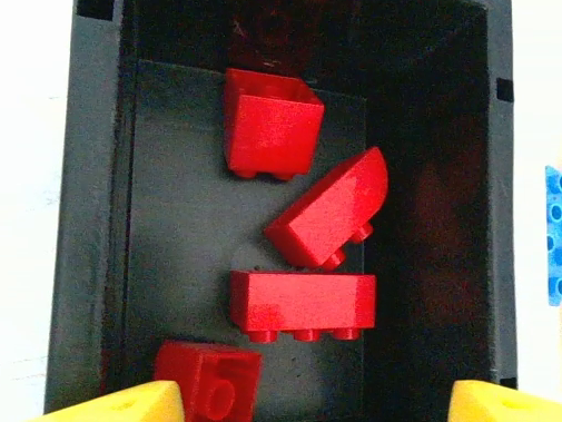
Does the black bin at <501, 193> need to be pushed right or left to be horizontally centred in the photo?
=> Left
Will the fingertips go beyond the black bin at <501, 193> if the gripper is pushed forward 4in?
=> Yes
